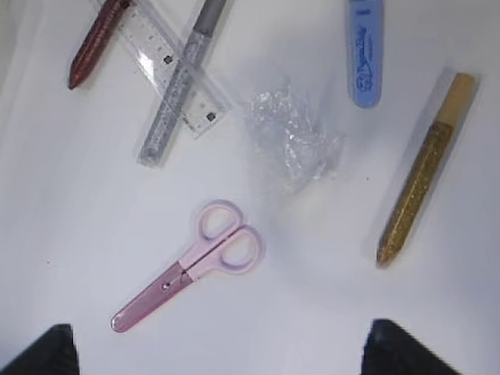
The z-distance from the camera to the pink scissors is 38.6 cm.
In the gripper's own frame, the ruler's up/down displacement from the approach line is 1.8 cm up.
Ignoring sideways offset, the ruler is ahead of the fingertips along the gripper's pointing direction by 31.0 cm.
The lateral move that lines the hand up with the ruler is 3.6 cm left.
